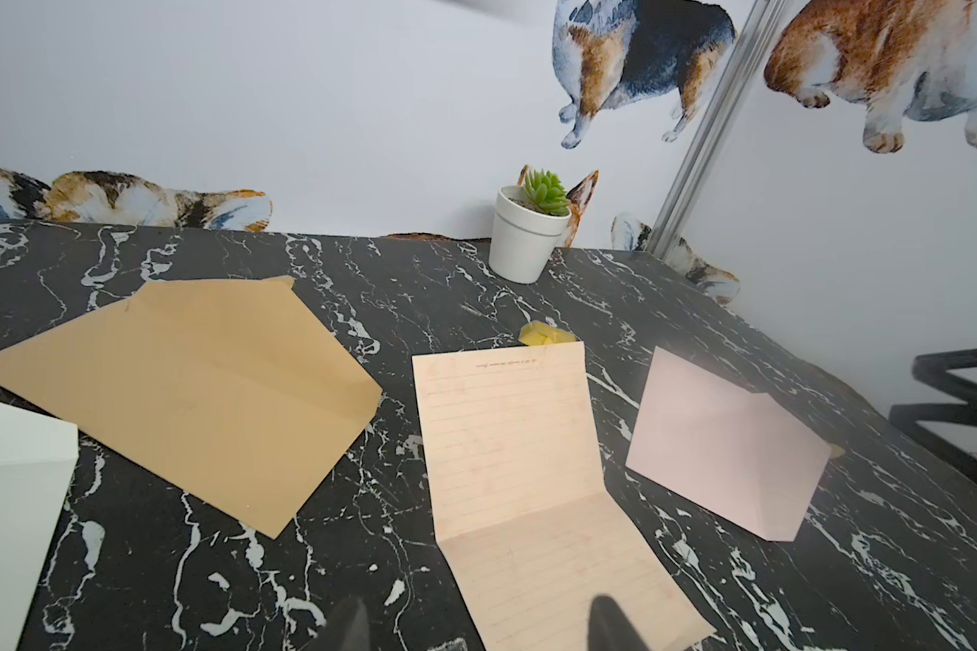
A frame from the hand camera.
- From the wrist camera's view, which side of the pink envelope faces away from the gripper: right or left?
- right
- Suppose the pink envelope and a cup placed at the exact middle of the image trade positions. Which way does the cup travel, right or left?
- right
